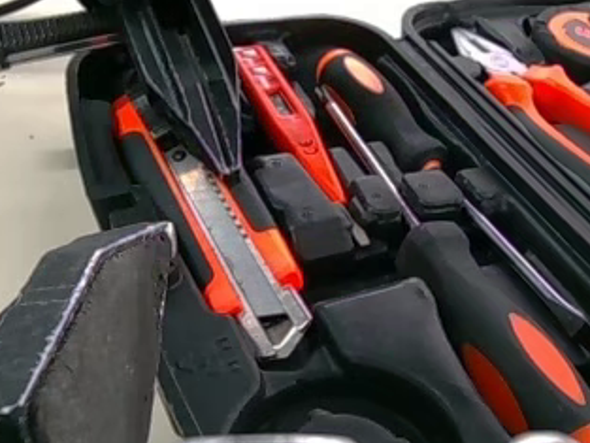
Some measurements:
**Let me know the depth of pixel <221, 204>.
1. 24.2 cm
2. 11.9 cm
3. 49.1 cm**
1

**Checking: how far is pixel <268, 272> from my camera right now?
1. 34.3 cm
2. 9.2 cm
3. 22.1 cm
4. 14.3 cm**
3

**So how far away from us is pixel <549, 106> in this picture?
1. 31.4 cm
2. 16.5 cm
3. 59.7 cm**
1

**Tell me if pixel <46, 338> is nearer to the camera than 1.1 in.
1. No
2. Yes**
1

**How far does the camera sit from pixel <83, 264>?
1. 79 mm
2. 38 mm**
1

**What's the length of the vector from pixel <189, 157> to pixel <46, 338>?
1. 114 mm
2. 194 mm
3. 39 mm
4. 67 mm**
2

